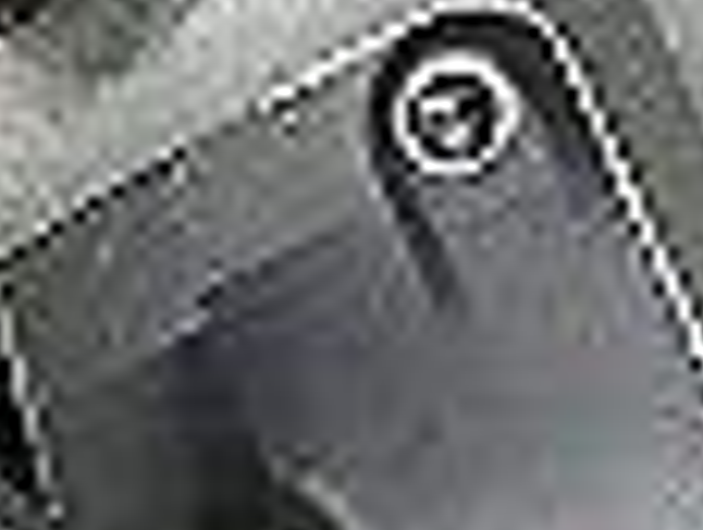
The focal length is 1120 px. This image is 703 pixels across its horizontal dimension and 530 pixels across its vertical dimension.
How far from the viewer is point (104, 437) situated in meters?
0.686

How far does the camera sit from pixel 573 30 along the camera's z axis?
522 millimetres

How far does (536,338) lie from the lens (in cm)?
52.2

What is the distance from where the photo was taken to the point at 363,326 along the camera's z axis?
1.840 ft

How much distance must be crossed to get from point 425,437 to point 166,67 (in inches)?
18.40

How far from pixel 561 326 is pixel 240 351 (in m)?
0.171

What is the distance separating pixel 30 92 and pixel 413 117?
0.534 meters

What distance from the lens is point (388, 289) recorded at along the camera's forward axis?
0.554m

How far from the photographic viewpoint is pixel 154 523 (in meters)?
0.664

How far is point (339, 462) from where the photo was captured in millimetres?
566

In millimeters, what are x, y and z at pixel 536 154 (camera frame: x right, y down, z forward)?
(81, -49, 517)

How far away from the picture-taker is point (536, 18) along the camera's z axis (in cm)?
51.8

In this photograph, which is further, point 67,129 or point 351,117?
point 67,129

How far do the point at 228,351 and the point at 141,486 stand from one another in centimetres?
13.1

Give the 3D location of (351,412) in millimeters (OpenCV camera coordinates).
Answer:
(-1, 75, 563)

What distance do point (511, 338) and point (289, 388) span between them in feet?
0.397

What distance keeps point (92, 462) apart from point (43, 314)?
10.5 cm

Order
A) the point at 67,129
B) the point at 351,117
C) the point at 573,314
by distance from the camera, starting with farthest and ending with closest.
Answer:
the point at 67,129
the point at 351,117
the point at 573,314

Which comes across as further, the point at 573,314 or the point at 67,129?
the point at 67,129

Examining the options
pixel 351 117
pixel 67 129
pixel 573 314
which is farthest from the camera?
pixel 67 129

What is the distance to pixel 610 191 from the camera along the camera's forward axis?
0.506 meters

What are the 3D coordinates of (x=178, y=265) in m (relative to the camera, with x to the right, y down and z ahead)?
(-0.104, 0.000, 0.662)
